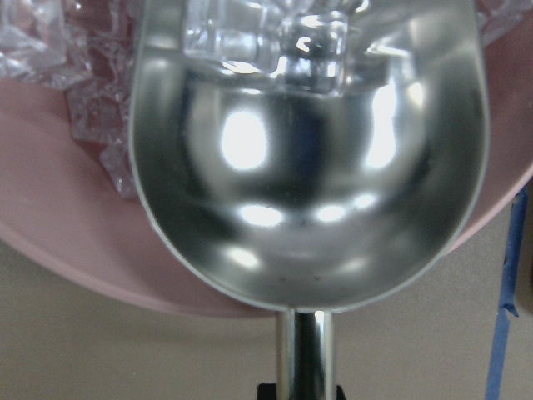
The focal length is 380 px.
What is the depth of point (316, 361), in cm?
10.6
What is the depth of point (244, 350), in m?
0.218
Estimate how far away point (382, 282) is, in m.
0.107
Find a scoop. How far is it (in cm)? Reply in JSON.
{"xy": [310, 162], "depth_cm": 12.3}
